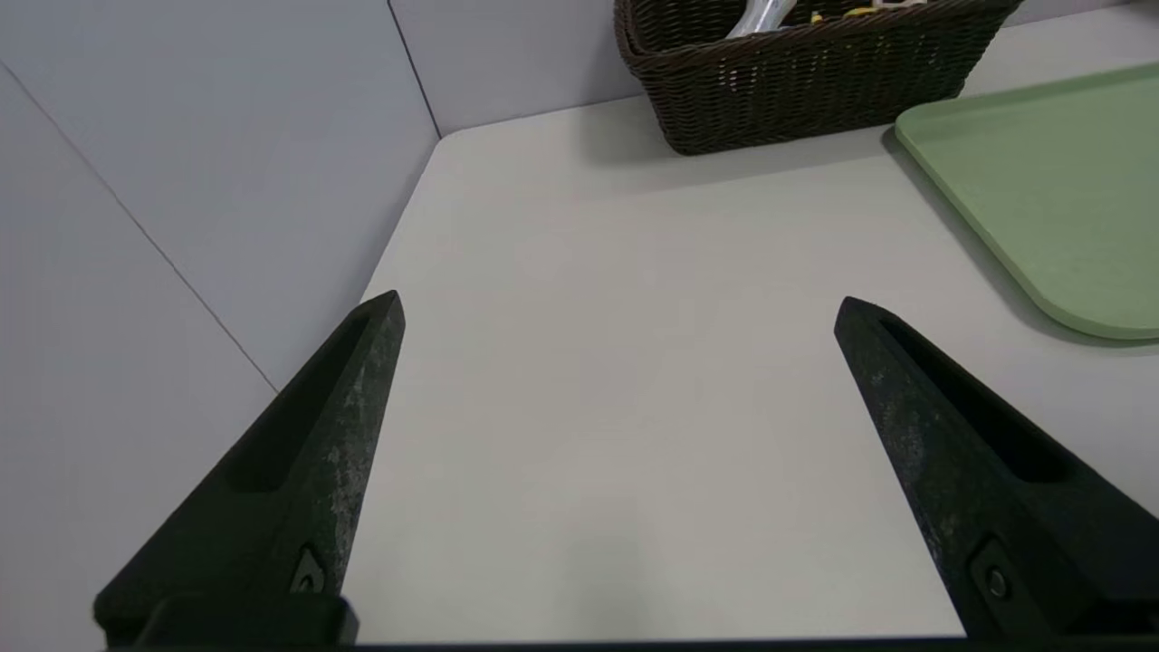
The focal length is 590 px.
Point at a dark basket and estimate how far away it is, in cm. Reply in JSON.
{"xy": [807, 80], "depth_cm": 44.3}
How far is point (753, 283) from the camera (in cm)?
37.1
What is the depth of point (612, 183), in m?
0.507
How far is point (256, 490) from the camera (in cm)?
7.5
